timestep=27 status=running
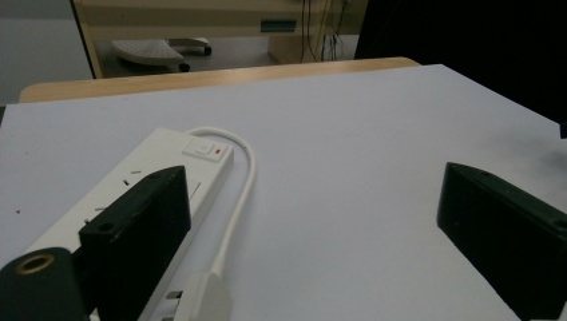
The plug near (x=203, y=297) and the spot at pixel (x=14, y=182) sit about 221 millimetres from each other.
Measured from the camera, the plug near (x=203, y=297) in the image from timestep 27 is 165 millimetres away.
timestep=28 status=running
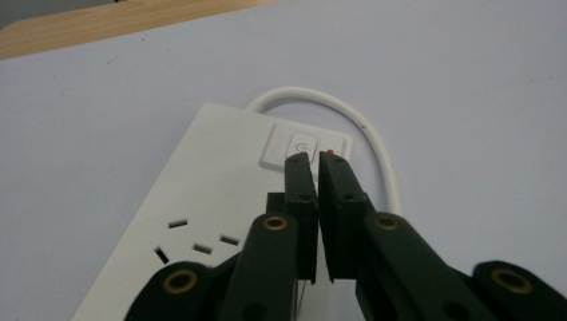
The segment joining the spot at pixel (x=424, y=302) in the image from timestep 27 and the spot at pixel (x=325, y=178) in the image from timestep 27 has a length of 147 millimetres.
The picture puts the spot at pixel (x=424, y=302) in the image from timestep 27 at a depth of 225 millimetres.
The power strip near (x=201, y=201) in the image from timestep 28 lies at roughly 128 millimetres from the camera.
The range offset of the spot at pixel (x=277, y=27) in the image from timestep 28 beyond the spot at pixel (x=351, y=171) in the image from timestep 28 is 156 millimetres.
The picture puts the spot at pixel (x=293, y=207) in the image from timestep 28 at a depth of 78 millimetres.
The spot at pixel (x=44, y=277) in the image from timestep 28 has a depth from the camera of 132 millimetres.
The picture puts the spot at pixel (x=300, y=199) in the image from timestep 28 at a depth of 79 millimetres.
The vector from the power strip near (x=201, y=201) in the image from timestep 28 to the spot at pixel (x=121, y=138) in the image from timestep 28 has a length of 86 millimetres.
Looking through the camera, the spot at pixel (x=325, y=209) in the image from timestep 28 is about 88 millimetres away.
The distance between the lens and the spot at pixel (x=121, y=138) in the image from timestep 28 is 177 millimetres.
